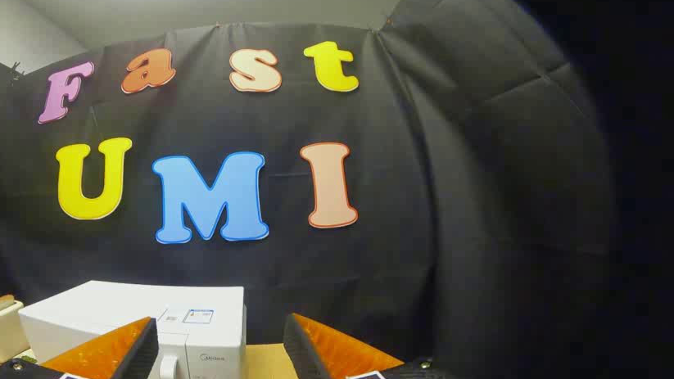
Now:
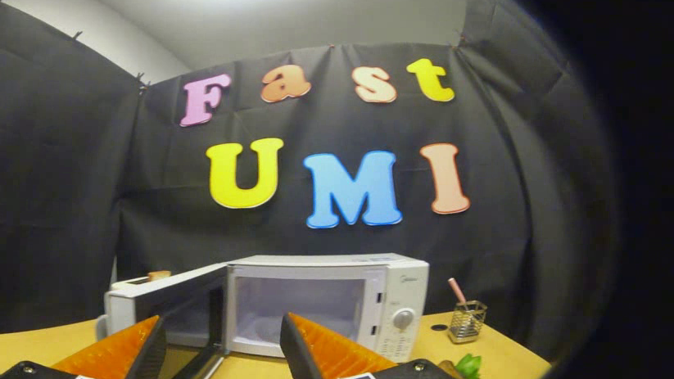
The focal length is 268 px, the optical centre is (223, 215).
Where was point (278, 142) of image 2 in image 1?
[127, 143]
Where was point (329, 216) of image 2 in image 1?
[181, 230]
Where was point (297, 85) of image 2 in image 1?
[161, 72]
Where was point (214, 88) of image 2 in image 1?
[76, 79]
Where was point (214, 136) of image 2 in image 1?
[68, 135]
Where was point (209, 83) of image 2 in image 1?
[72, 73]
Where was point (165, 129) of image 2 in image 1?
[26, 127]
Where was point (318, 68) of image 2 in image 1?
[193, 52]
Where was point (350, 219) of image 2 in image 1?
[206, 234]
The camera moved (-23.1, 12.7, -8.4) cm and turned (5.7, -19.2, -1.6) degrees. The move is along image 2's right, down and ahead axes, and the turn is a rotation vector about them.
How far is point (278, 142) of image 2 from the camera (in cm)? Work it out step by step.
Same point in image 1: (127, 143)
Lens distortion: too large to triangulate
Estimated depth ≈ 100.3 cm
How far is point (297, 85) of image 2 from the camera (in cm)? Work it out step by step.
Same point in image 1: (161, 72)
Lens distortion: too large to triangulate
Estimated depth ≈ 101.0 cm
